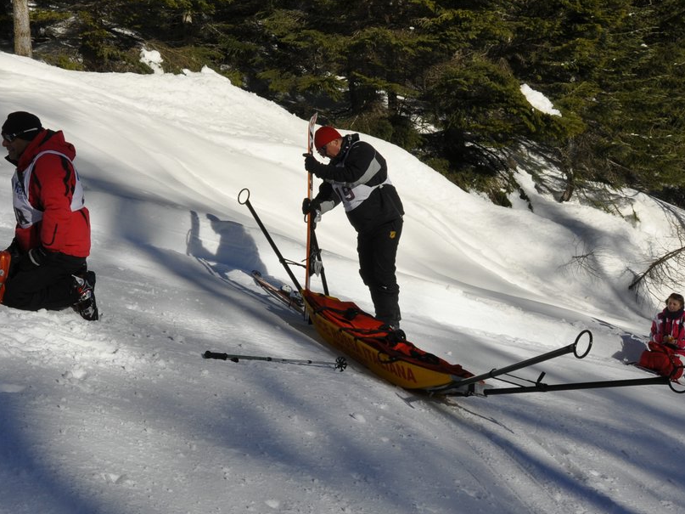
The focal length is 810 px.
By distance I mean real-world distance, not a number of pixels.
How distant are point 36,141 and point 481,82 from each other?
15.4 meters

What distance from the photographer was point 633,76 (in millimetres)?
22091

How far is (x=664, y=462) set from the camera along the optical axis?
18.4ft

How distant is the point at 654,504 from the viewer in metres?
4.86

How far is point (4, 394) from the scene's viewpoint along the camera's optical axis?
12.2 feet

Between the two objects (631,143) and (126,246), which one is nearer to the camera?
(126,246)

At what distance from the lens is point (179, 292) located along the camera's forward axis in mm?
6699

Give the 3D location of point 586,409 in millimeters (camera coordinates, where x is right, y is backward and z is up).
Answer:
(1835, -6467, -1175)

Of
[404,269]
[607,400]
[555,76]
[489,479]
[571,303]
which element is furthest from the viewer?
[555,76]

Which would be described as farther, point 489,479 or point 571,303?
point 571,303

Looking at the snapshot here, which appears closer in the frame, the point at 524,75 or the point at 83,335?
the point at 83,335

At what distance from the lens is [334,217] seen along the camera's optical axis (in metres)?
11.8

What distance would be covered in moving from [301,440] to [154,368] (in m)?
1.01

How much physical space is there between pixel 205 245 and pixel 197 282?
5.31 ft

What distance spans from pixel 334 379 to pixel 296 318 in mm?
1962

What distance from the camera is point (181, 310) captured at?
6.17 m

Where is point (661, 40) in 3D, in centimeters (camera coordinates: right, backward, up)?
(857, -2403, 587)

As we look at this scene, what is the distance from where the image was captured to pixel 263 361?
17.6 feet

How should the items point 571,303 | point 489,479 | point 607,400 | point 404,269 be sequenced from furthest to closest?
point 571,303, point 404,269, point 607,400, point 489,479

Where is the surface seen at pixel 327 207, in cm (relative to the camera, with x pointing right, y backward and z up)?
(-16, -755, 45)

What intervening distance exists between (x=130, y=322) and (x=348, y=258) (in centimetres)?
462

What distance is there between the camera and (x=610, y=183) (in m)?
23.1

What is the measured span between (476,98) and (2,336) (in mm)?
17125
